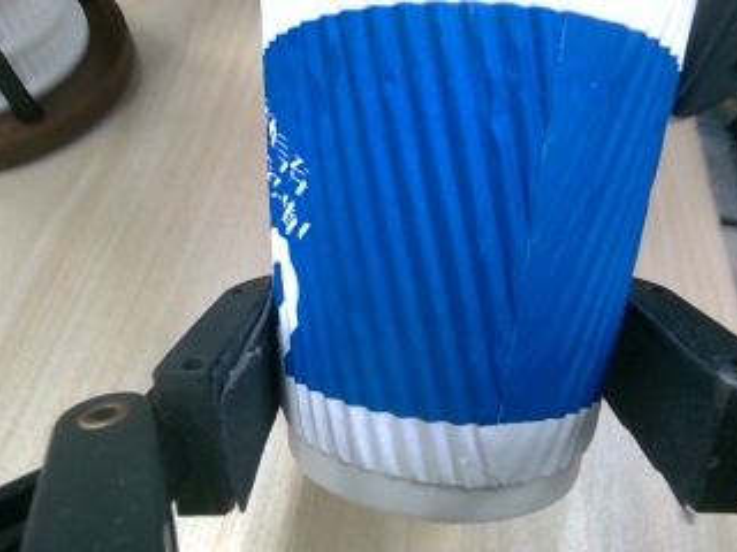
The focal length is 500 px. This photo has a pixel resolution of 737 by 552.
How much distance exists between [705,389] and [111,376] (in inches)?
5.28

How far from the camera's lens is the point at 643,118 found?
60 mm

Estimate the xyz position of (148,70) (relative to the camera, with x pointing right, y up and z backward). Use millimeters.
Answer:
(-85, 80, -195)

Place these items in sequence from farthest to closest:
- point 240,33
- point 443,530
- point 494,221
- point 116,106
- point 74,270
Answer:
1. point 240,33
2. point 116,106
3. point 74,270
4. point 443,530
5. point 494,221

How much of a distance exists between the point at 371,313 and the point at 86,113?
0.156m

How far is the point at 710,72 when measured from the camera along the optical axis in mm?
81

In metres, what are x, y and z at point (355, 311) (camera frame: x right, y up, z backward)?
(-0.002, -0.004, -0.063)

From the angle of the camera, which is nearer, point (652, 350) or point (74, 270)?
point (652, 350)

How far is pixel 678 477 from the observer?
6.9 centimetres

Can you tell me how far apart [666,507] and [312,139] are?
5.39 inches

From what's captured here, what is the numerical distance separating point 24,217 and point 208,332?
4.70 inches

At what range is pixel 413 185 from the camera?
57 millimetres

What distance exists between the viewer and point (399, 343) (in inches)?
2.41

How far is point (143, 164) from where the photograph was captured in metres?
0.172

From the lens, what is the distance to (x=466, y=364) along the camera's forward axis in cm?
6.0

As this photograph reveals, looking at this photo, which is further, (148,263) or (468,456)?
(148,263)

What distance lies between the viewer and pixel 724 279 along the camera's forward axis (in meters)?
0.172

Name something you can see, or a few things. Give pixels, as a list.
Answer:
- white bottom band (441, 445)
